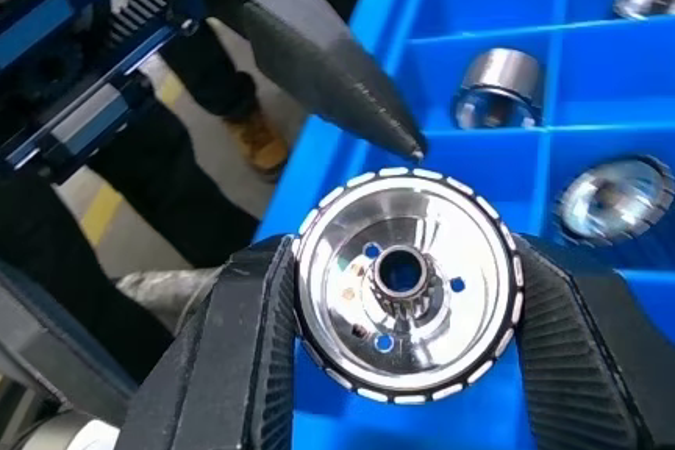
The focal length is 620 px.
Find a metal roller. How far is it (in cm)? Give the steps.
Position in the image: (411, 297)
Endpoints: (404, 170), (416, 402)
Size in the image = √((416 - 404)² + (402 - 170)²) = 232 px
Actual size ≈ 3.6 cm
Distance from the camera = focal length × actual size / size in the image = 620 × 3.6 / 232 = 9.6 cm
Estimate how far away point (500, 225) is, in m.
0.090
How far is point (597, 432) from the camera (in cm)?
6.7
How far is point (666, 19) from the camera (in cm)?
19.3
